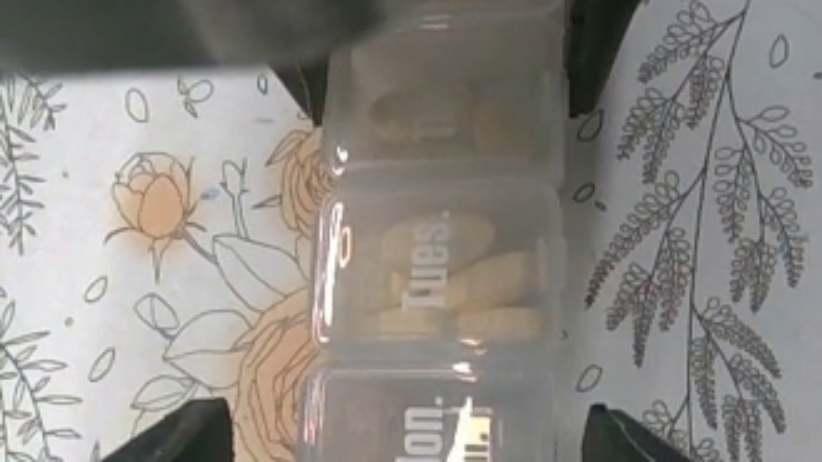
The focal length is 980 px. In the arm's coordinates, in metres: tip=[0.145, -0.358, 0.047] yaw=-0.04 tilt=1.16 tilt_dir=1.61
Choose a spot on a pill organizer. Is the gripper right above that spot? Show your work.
Pill organizer: pixel (425, 438)
Going straight down, the gripper lands at: (419, 438)
Gap right in the image ≈ 0.001 m
Gap up in the image ≈ 0.001 m
Image right, in the arm's axes = (cos(yaw), sin(yaw)) = (cos(-0.04), sin(-0.04)) = (0.999, -0.040)
Image up, in the arm's axes = (-sin(yaw), cos(yaw)) = (0.040, 0.999)
Move = gap right * image right + gap up * image up = 0.001 * (0.999, -0.040) + 0.001 * (0.040, 0.999) = (0.001, 0.001) m
Target = tip + move = (0.145, -0.358) + (0.001, 0.001) = (0.146, -0.357) m
Length of the move = sqrt(0.001^2 + 0.001^2) = 0.001 m
Lined up (within 0.02 m)? 0.001 < 0.02, so yes
